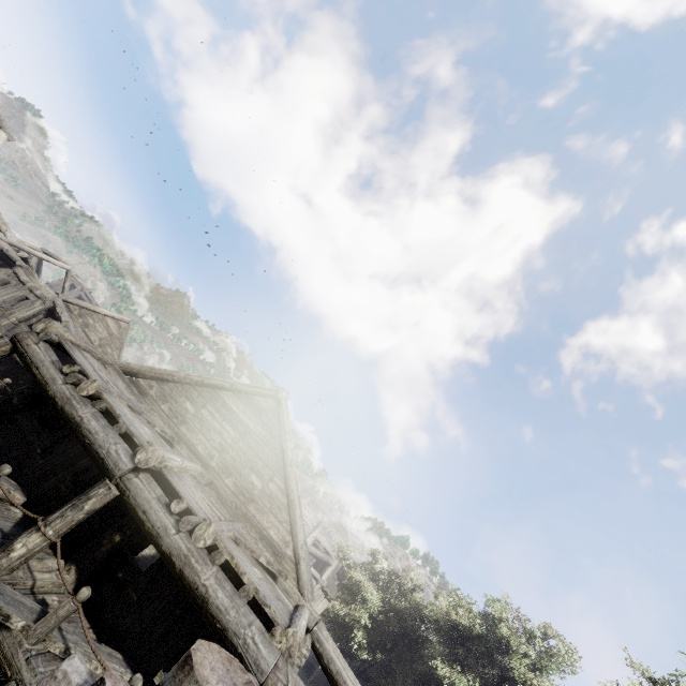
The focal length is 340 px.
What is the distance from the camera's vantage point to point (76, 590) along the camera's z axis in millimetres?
7035

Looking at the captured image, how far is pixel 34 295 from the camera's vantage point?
20812mm

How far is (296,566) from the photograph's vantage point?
8.07 m

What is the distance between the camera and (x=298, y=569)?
8023mm

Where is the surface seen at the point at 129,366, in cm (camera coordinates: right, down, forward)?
(-653, 70, 1048)

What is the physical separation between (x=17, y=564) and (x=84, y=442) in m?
2.02

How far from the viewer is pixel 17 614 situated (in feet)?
16.3

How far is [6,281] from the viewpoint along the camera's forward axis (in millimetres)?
21672

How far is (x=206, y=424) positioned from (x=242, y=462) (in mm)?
1578

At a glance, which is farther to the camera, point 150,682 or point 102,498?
point 150,682

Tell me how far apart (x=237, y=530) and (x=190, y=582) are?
183 centimetres

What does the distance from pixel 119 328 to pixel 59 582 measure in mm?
22767

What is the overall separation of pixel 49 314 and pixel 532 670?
31.0m

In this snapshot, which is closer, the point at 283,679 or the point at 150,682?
the point at 283,679

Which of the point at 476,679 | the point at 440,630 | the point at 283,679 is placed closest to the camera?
the point at 283,679

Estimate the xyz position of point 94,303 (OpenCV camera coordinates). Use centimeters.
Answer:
(-3038, -479, 4200)

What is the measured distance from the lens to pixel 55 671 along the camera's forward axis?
12.0ft

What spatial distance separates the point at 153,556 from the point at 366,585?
12.1 metres

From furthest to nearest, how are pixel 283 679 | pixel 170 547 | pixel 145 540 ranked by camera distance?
1. pixel 145 540
2. pixel 170 547
3. pixel 283 679

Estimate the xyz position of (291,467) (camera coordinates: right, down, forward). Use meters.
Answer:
(-1.42, 3.41, 9.38)

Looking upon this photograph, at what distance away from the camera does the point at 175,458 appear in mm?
7418

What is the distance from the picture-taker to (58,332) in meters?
8.32
